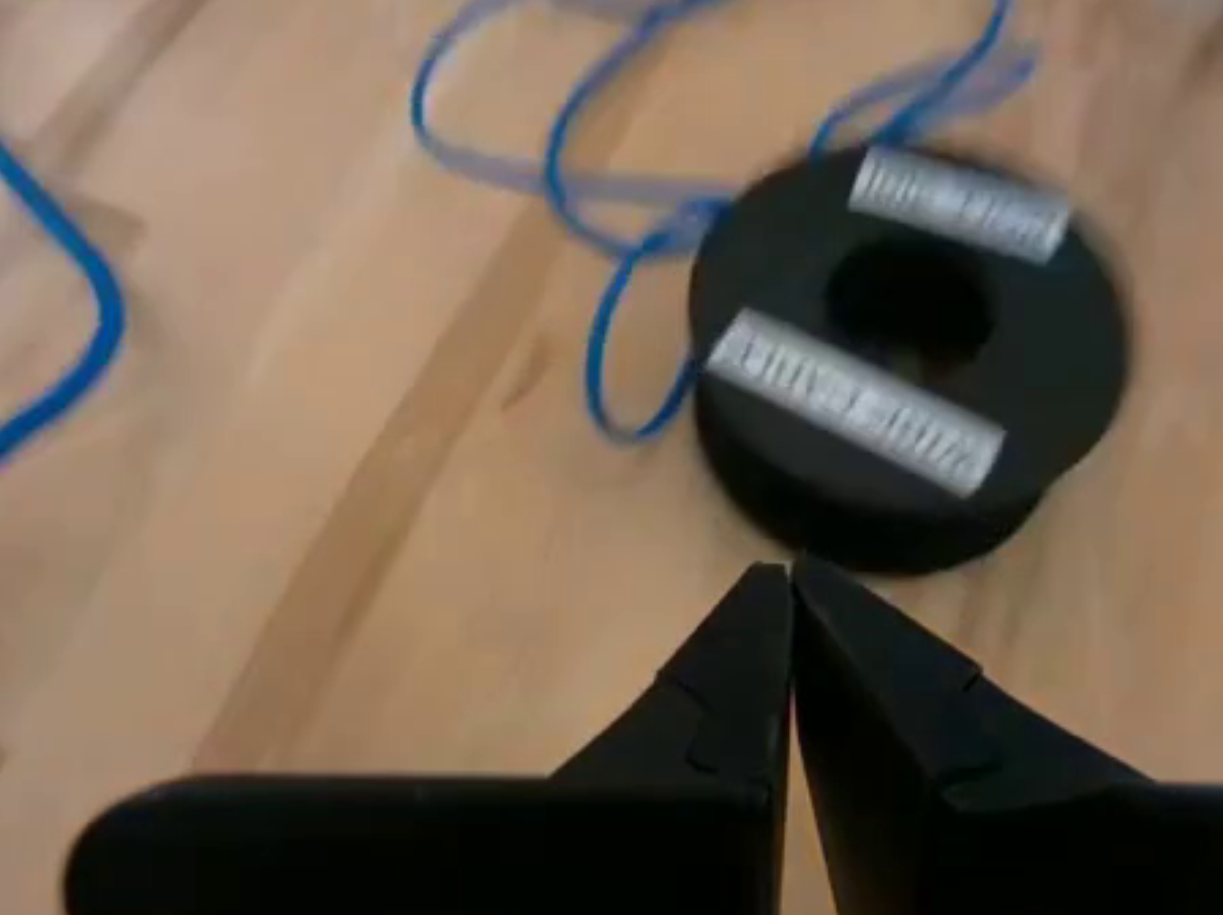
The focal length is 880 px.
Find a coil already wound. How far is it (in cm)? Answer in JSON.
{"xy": [908, 322], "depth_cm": 15.2}
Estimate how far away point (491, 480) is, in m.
0.162
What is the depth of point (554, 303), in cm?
17.8
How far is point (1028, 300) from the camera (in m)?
0.137
